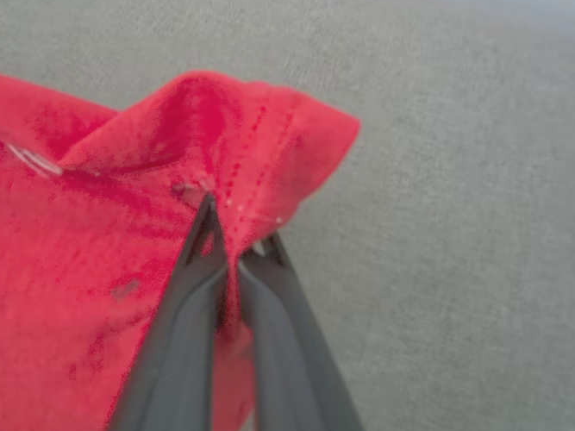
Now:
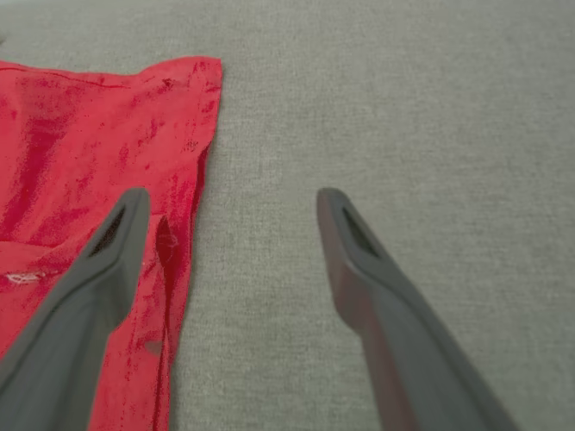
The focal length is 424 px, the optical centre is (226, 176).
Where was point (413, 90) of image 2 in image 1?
[559, 300]
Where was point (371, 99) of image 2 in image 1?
[511, 296]
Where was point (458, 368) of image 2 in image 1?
on the gripper
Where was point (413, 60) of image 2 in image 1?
[573, 254]
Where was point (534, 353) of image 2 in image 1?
out of view
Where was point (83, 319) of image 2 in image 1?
on the gripper
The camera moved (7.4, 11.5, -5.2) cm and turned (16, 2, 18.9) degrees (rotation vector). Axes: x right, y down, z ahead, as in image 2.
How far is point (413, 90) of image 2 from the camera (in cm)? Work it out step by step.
In image 1: (559, 300)
Lens distortion: too large to triangulate
Depth by eye ≈ 25.5 cm
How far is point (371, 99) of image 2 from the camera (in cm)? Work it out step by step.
In image 1: (511, 296)
Lens distortion: small
Without the rotation = (511, 296) rotated by (-16, -2, -18.9) degrees = (560, 321)
Shift in y = 321 − 99 = 222 px
Pixels from centre = 321 − 176 = 145 px
Depth = (focal length × move down − pixels from centre × move ahead) / shift = (424 × 11.5 − 145 × (-5.2)) / 222 = (4876 − (-754)) / 222 = 5630 / 222 = 25.4 cm
